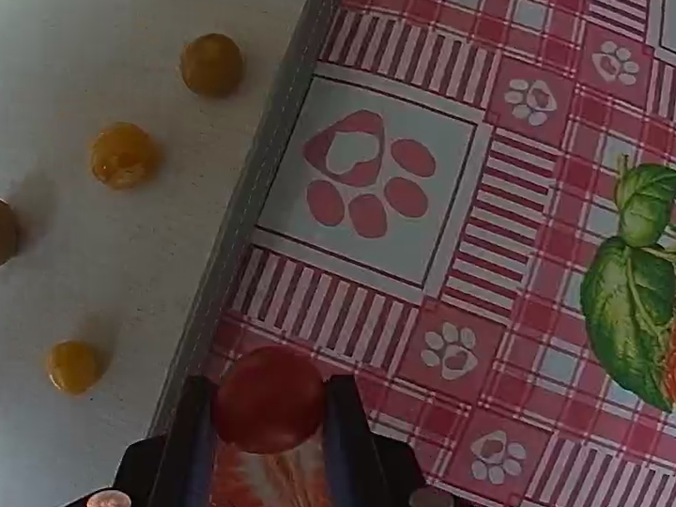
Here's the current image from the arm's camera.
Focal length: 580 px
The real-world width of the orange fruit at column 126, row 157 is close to 1.0 in.
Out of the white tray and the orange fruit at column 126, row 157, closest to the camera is the orange fruit.
